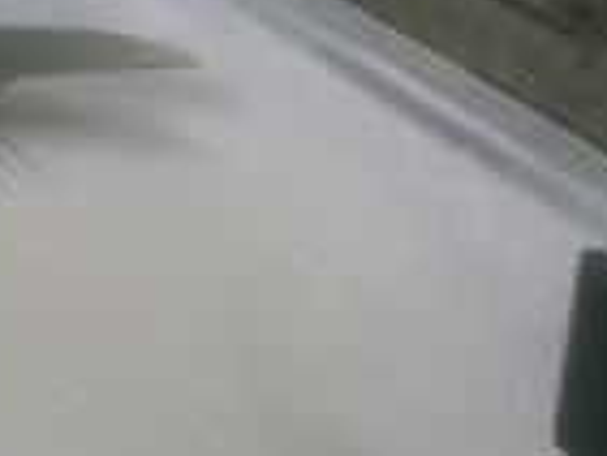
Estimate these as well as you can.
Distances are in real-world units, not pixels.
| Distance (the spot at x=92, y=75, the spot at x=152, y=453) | 133 millimetres |
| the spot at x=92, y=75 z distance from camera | 287 millimetres |
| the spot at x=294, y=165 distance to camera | 258 millimetres |
